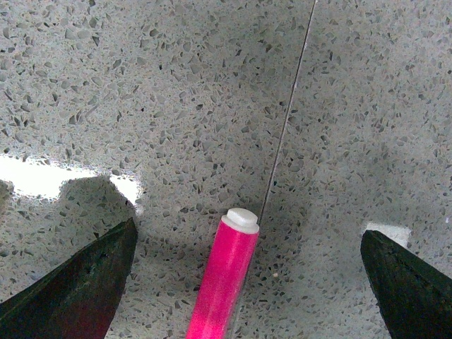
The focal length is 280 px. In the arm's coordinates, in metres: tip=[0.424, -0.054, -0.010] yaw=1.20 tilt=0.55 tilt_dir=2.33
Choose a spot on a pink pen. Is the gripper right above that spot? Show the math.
Pink pen: at (237, 233)
Spot straight below the gripper: (247, 236)
Error right in the image ≈ -0.004 m
Error up in the image ≈ 0.001 m
Image right, in the arm's axes = (cos(yaw), sin(yaw)) = (cos(1.20), sin(1.20)) = (0.362, 0.932)
Image up, in the arm's axes = (-sin(yaw), cos(yaw)) = (-0.932, 0.362)
Move = error right · image right + error up · image up = -0.004 · (0.362, 0.932) + 0.001 · (-0.932, 0.362) = (-0.002, -0.003) m
New position = tip + move = (0.424, -0.054) + (-0.002, -0.003) = (0.422, -0.057) m
Distance to move = √((-0.002)² + (-0.003)²) = 0.004 m
Lined up (within 0.02 m)? 0.004 < 0.02, so yes
